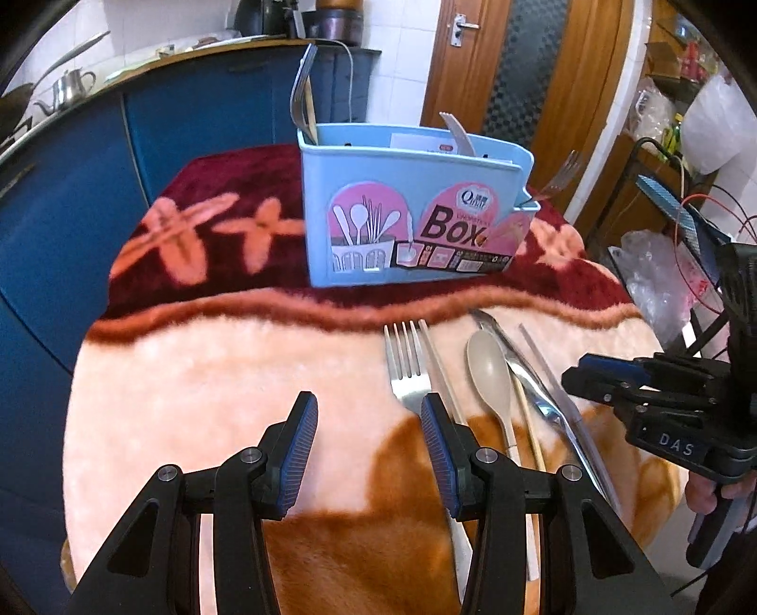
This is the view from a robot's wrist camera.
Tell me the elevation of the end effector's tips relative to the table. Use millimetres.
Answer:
around 33 mm
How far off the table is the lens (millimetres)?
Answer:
around 158 mm
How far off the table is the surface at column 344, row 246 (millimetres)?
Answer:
around 33 mm
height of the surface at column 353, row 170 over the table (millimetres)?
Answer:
around 89 mm
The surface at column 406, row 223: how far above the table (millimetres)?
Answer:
around 53 mm
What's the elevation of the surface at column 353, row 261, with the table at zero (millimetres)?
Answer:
around 20 mm
